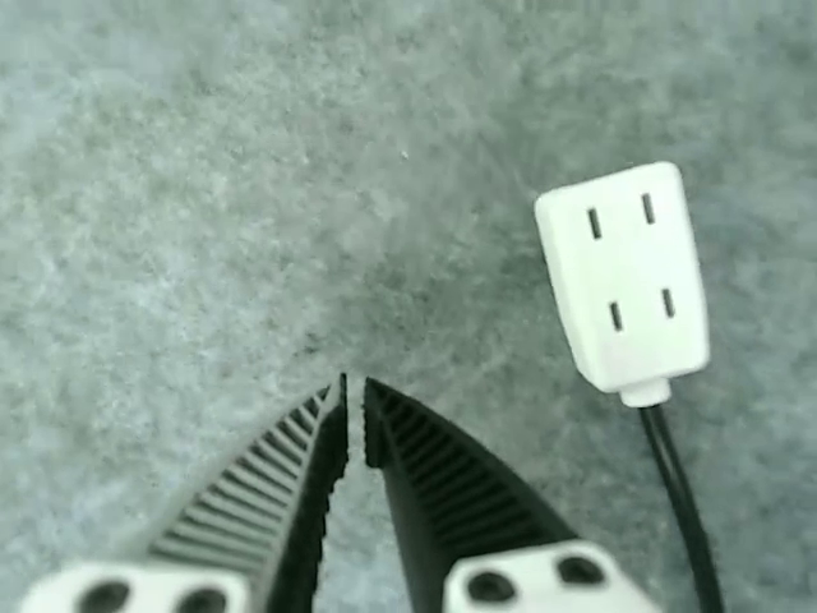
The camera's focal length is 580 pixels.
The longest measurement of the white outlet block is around 5.1 centimetres.
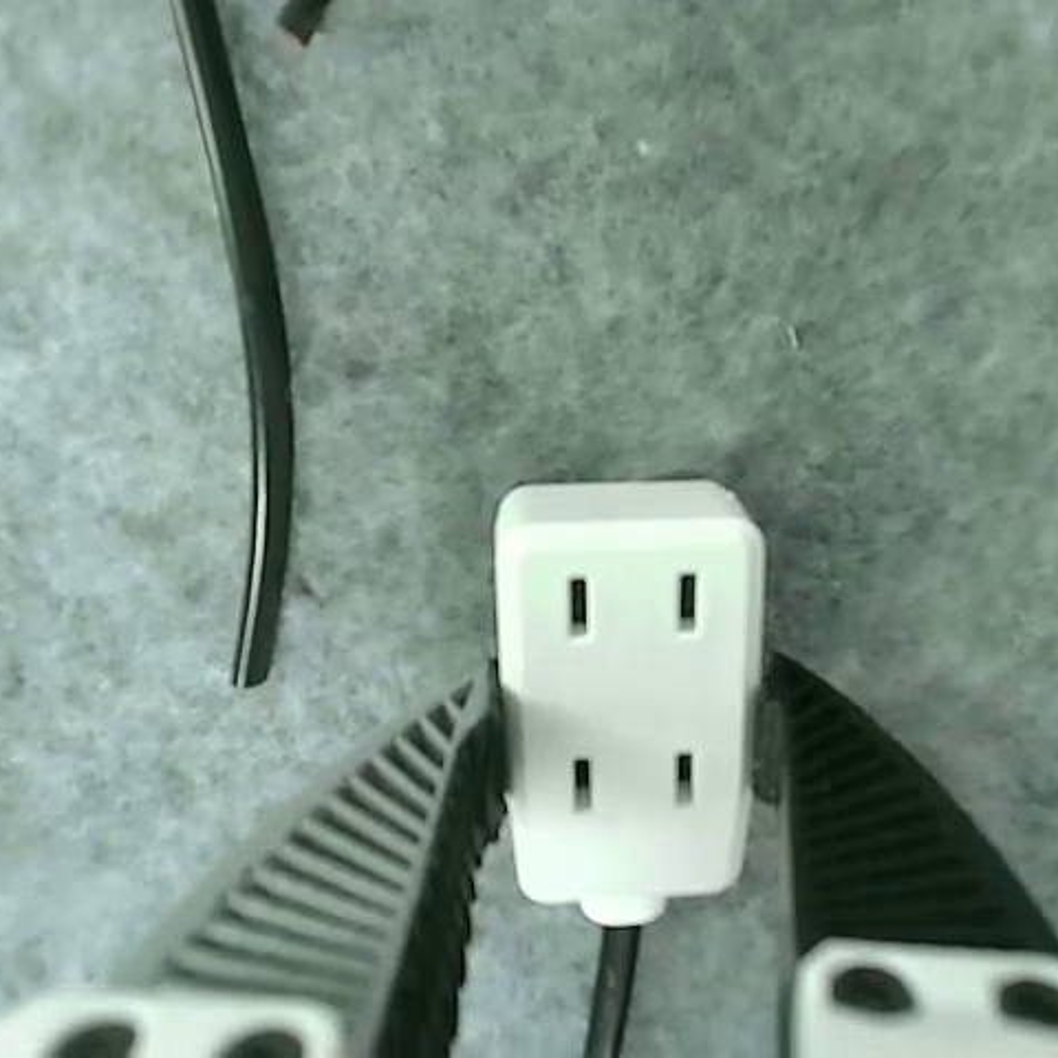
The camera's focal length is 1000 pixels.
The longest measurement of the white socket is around 5.1 centimetres.
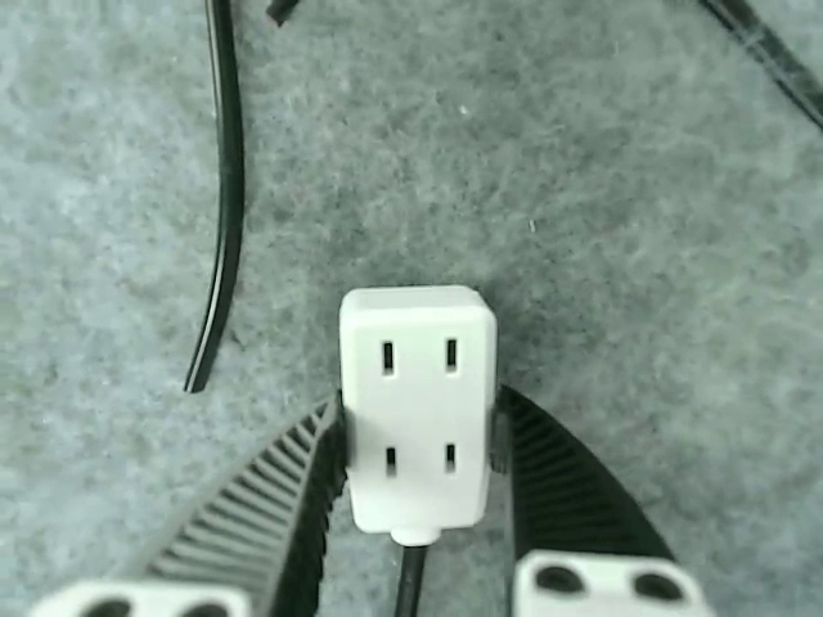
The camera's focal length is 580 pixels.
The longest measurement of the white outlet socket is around 5.1 centimetres.
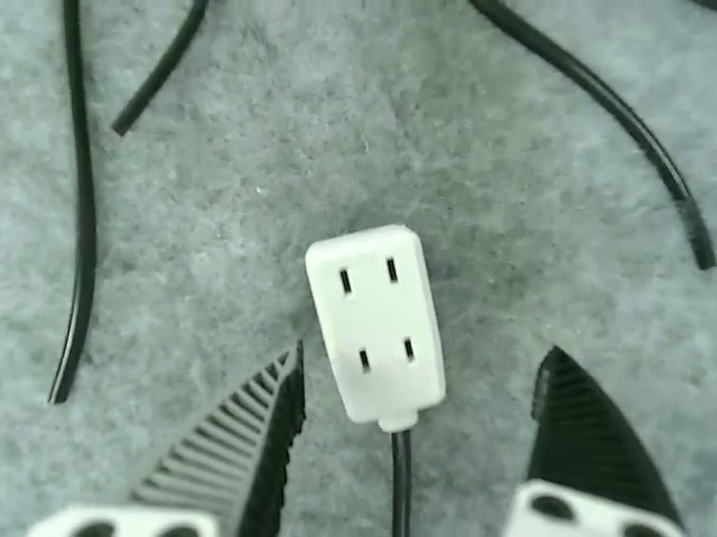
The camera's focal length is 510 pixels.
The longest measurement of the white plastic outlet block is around 5.3 centimetres.
